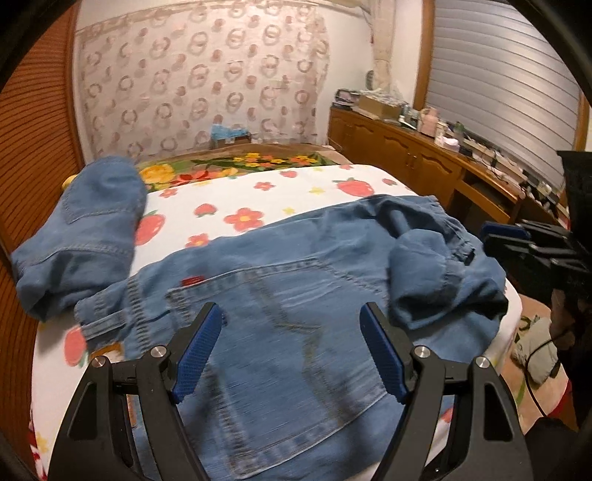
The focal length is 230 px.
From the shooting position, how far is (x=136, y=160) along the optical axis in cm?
160.2

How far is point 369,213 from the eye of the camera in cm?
31.0

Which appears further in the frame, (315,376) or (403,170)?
(403,170)

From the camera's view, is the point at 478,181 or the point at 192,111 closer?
the point at 478,181

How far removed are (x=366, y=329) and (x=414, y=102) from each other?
2.161m

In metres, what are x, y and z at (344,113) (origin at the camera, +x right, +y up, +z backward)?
(0.507, 1.281, -1.837)

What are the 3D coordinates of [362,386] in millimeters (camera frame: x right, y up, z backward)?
(48, -93, -129)

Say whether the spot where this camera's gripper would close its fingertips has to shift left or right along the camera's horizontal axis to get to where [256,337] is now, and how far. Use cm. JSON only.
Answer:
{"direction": "left", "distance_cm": 2.4}

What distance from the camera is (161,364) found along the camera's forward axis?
63mm

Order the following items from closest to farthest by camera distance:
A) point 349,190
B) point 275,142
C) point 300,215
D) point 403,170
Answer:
point 300,215, point 349,190, point 403,170, point 275,142

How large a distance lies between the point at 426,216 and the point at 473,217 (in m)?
1.531

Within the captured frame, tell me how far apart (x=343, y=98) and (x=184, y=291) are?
2304 mm

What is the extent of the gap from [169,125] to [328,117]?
1534 millimetres

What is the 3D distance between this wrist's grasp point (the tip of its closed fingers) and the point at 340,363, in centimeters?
5.9

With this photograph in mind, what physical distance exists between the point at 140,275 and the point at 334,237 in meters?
0.206

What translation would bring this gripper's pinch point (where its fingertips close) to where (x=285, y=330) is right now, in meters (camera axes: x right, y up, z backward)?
(-0.004, -0.023, -0.028)

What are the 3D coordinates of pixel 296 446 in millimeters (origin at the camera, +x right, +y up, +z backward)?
(4, -115, -97)

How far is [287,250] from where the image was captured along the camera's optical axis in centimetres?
22.9

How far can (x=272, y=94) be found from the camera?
5.657 ft

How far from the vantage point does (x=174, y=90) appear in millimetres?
1378

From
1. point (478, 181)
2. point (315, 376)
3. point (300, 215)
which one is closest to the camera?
point (315, 376)

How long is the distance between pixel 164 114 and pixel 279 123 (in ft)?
3.496

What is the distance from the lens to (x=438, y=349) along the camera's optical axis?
149 mm

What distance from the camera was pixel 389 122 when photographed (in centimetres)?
149.4

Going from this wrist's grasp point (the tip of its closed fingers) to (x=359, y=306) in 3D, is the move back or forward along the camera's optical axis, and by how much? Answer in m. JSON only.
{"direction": "forward", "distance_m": 0.050}

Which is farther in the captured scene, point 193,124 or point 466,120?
point 193,124

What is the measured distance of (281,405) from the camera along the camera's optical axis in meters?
0.119
